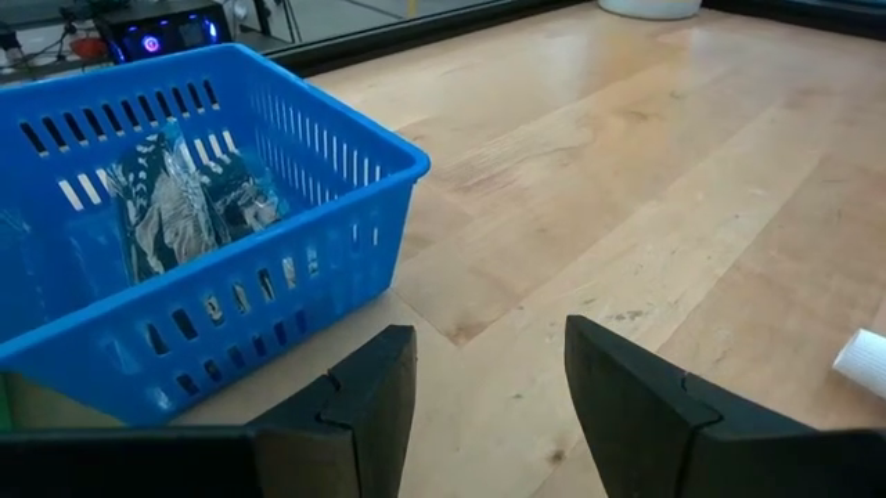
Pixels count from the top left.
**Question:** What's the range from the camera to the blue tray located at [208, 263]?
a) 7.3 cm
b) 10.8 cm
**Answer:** b)

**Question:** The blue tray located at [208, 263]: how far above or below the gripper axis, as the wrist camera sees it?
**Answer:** 1.6 cm up

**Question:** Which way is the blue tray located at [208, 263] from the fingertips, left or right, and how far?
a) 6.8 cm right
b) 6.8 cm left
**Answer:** b)

